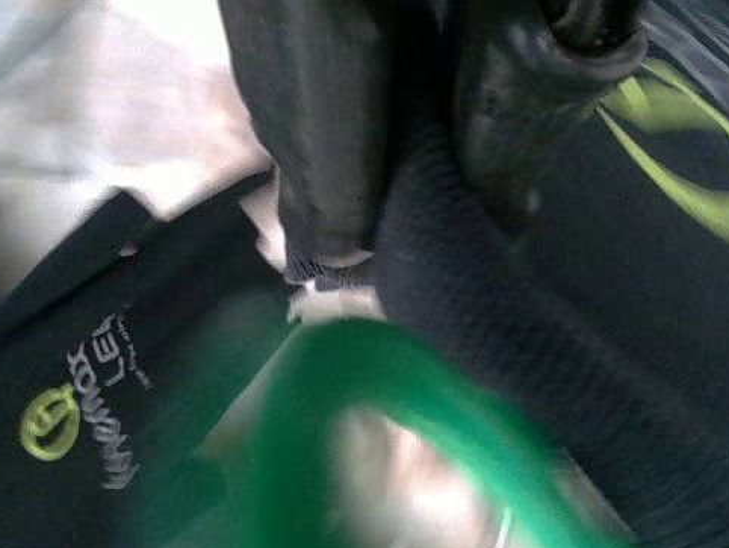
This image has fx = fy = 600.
What's the distance to the point at (93, 444) from the camera position?
Answer:
The camera sees the point at (93, 444) at a depth of 73.4 cm.
nearer the camera? the point at (629, 494) or the point at (65, 400)
Answer:
Between the point at (629, 494) and the point at (65, 400), the one closer to the camera is the point at (629, 494).
Give me the direct distance from the point at (93, 444) to the point at (681, 492).
Answer:
In the real scene, the point at (93, 444) and the point at (681, 492) are separated by 78.6 cm, point to point.
